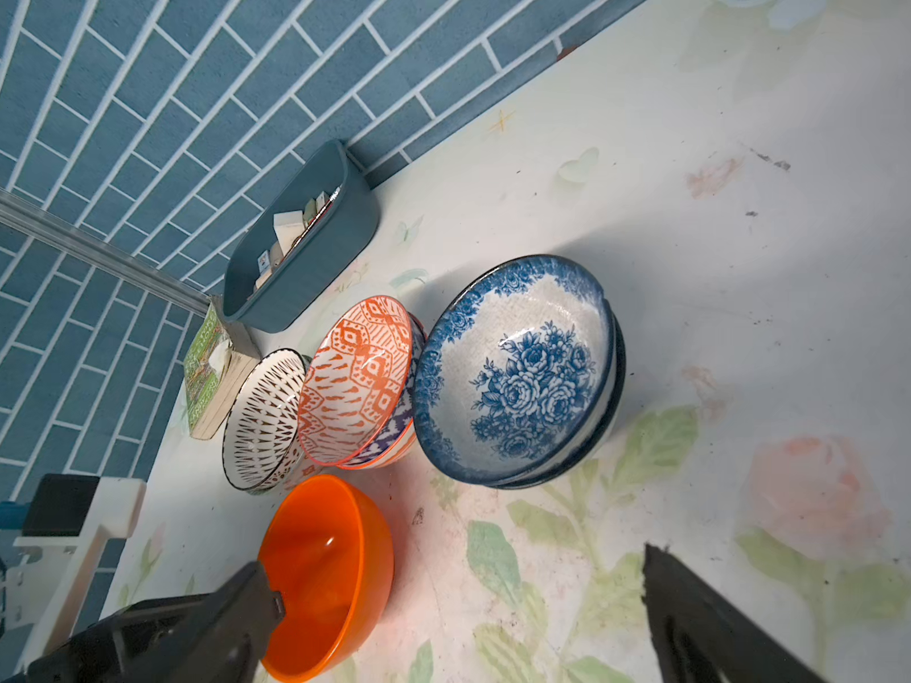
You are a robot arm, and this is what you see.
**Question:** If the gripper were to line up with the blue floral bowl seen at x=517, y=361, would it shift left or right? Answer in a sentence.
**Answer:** The blue floral bowl seen at x=517, y=361 lies to the gripper's right.

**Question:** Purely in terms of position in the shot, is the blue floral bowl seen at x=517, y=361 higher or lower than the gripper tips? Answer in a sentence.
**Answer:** In the shot, the blue floral bowl seen at x=517, y=361 appears higher than the gripper tips.

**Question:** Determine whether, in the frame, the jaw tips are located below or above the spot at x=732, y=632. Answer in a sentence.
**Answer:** The jaw tips appear above the spot at x=732, y=632 in the frame.

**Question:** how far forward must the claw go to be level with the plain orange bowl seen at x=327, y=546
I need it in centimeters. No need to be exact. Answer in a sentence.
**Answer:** Projected onto the approach axis, the distance from the fingertips to the plain orange bowl seen at x=327, y=546 comes to 14 cm.

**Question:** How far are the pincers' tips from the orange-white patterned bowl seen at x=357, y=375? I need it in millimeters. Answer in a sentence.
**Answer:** The distance from the fingertips to the orange-white patterned bowl seen at x=357, y=375 is 245 mm.

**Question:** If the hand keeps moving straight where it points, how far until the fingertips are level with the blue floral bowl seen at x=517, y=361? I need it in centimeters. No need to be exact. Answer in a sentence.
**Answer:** Depth-wise, along the approach, the blue floral bowl seen at x=517, y=361 lies in front of the fingers by 16 cm.

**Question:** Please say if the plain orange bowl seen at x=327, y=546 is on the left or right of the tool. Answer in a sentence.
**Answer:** Relative to my fingers, the plain orange bowl seen at x=327, y=546 is on my left.

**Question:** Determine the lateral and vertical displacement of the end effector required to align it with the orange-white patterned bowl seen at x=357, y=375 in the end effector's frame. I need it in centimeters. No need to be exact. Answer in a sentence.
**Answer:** Aligning the claw with the orange-white patterned bowl seen at x=357, y=375 in the gripper's frame takes 8 cm to the left and 7 cm down.

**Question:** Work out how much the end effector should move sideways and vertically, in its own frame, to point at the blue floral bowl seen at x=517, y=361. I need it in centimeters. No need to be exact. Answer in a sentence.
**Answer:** Aligning the claw with the blue floral bowl seen at x=517, y=361 in the gripper's own frame takes 4 cm to the right and 3 cm down.

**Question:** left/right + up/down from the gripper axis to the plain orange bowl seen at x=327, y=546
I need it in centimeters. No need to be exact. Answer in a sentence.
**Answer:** The alignment correction needed for the plain orange bowl seen at x=327, y=546 in the gripper frame is 9 cm to the left and 17 cm down.

